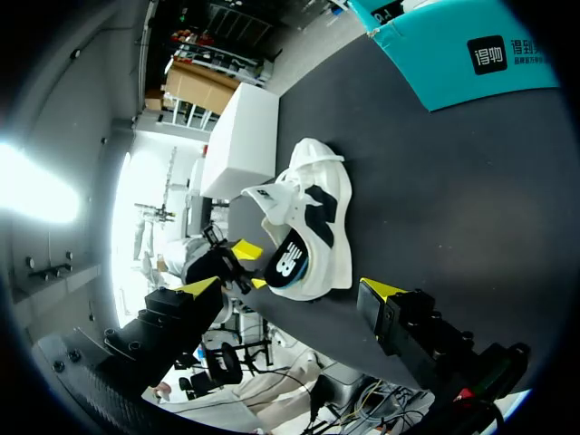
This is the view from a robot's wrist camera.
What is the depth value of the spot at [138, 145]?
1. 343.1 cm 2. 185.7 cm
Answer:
1
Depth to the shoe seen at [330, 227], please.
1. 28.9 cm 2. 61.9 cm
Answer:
1
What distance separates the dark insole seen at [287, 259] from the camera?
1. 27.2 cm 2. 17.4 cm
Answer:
1
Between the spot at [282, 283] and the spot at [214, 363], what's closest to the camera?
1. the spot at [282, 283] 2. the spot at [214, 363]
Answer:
1
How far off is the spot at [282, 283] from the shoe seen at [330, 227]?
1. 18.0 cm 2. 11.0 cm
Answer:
2
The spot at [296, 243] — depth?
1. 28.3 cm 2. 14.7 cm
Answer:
1
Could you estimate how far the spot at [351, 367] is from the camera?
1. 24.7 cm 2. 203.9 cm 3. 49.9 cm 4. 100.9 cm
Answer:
1
